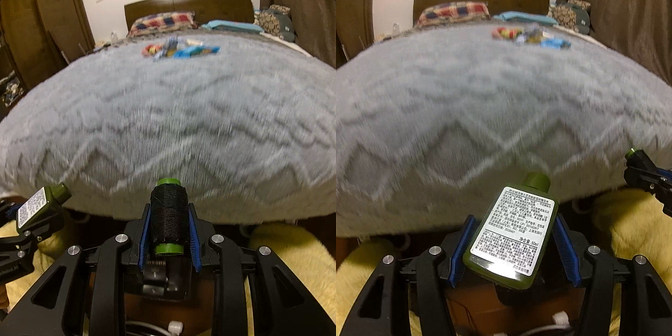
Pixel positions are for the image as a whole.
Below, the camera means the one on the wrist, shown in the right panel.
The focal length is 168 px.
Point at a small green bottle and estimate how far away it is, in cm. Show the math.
Pixel: (512, 234)
Opposite edges: (486, 213), (547, 242)
Span in the image = √((547 - 486)² + (242 - 213)²) = 68 px
True span ≈ 3.8 cm
Distance = focal length · true span / span in the image = 168 · 3.8 / 68 = 9.4 cm
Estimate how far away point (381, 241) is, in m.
0.331
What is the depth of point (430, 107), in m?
0.118
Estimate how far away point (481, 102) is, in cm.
13.0
